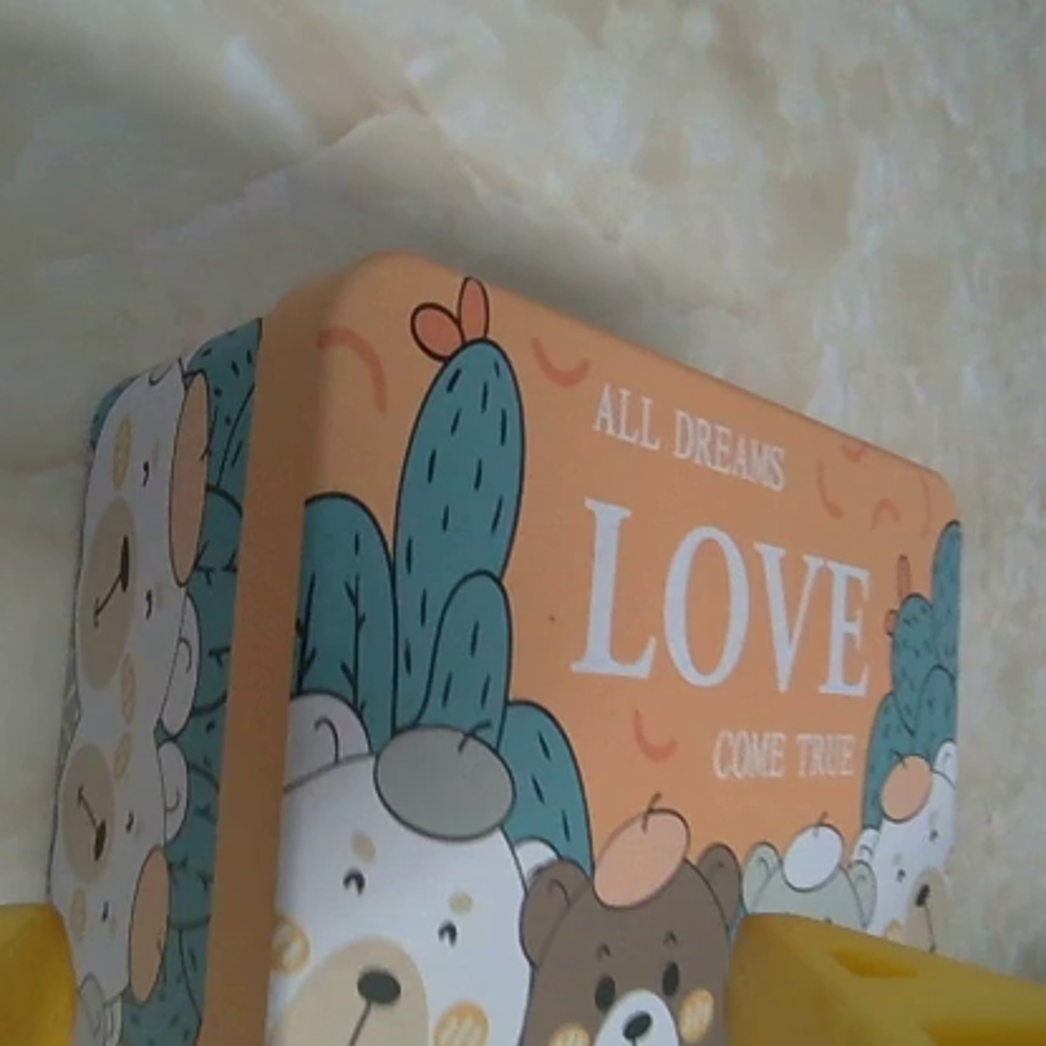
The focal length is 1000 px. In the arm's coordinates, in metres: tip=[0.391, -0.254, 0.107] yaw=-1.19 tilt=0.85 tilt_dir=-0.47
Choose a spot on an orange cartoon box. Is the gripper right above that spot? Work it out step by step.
Orange cartoon box: at (512, 656)
Spot straight below the gripper: (264, 914)
Error right in the image ≈ 0.033 m
Error up in the image ≈ 0.030 m
Image right, in the arm's axes = (cos(yaw), sin(yaw)) = (cos(-1.19), sin(-1.19)) = (0.372, -0.928)
Image up, in the arm's axes = (-sin(yaw), cos(yaw)) = (0.928, 0.372)
Move = error right × image right + error up × image up = 0.033 × (0.372, -0.928) + 0.030 × (0.928, 0.372) = (0.040, -0.019) m
Target = tip + move = (0.391, -0.254) + (0.040, -0.019) = (0.431, -0.273) m
Length of the move = √(0.040² + (-0.019)²) = 0.044 m
Lined up (within 0.02 m)? 0.044 ≥ 0.02, so no
